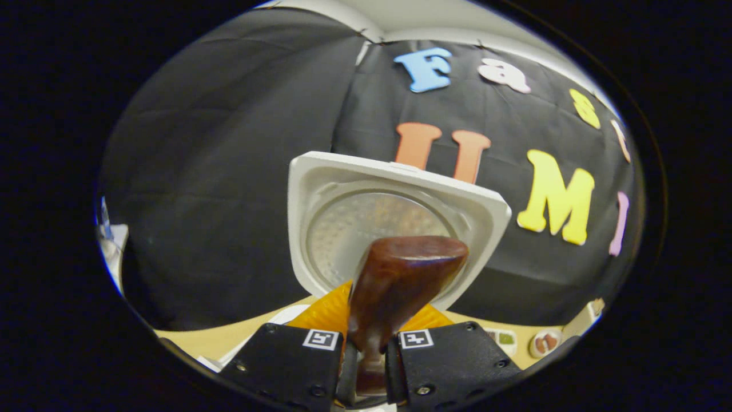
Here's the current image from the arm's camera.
The range from the camera to the surface at <362, 326> is 7 cm.
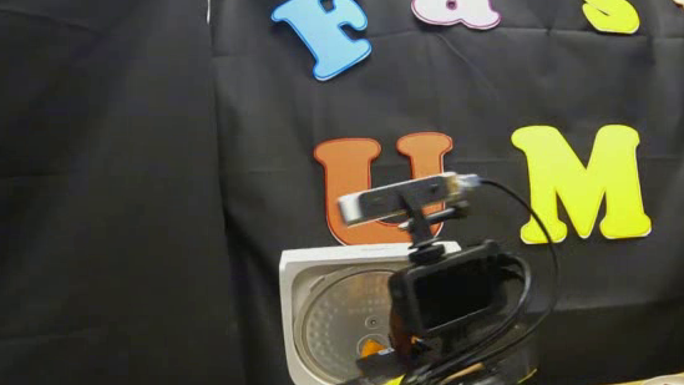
The range from the camera to the surface at <289, 263> is 44 cm.
